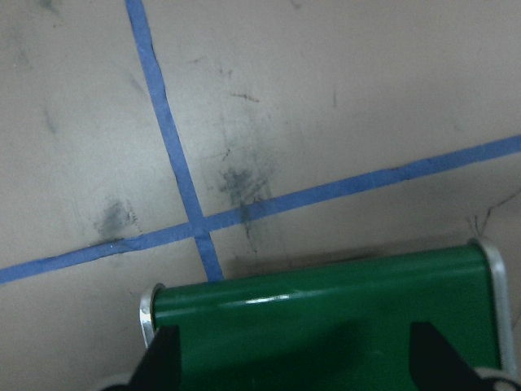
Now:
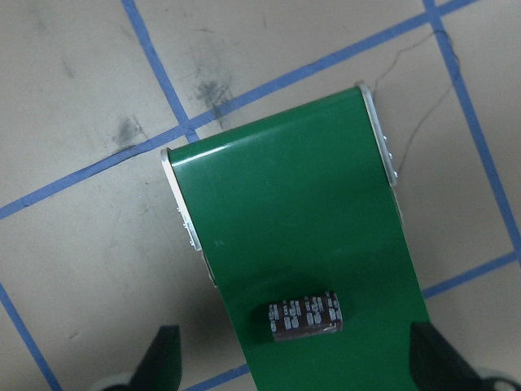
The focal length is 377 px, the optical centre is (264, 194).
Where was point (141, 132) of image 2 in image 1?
[134, 222]
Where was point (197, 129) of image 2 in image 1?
[212, 233]
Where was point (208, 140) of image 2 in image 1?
[219, 292]
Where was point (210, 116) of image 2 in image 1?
[234, 218]
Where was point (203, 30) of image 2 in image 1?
[244, 96]
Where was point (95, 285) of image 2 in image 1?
out of view
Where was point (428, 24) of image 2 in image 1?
out of view
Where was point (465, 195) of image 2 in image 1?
out of view
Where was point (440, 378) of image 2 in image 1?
on the gripper
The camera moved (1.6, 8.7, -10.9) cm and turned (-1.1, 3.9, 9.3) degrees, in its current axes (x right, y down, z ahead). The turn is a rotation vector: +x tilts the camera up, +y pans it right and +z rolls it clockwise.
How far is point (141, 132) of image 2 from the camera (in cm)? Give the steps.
Match in image 1: (134, 222)
Lens distortion: small
Without the rotation = (134, 222) rotated by (1.1, -3.9, -9.3) degrees = (111, 239)
Shift in y = 239 − 132 = 107 px
Pixels from centre = 239 − 194 = 45 px
Depth = (focal length × move down − pixels from centre × move ahead) ÷ shift = (377 × 8.7 − 45 × (-10.9)) ÷ 107 = (3279.9 − (-490.5)) ÷ 107 = 3770.4 ÷ 107 = 35.2 cm
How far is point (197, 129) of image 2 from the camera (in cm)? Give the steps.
Match in image 1: (212, 233)
Lens distortion: small
Without the rotation = (212, 233) rotated by (1.1, -3.9, -9.3) degrees = (192, 236)
Shift in y = 236 − 129 = 107 px
Pixels from centre = 236 − 194 = 42 px
Depth = (focal length × move down − pixels from centre × move ahead) ÷ shift = (377 × 8.7 − 42 × (-10.9)) ÷ 107 = (3279.9 − (-457.8)) ÷ 107 = 3737.7 ÷ 107 = 34.9 cm
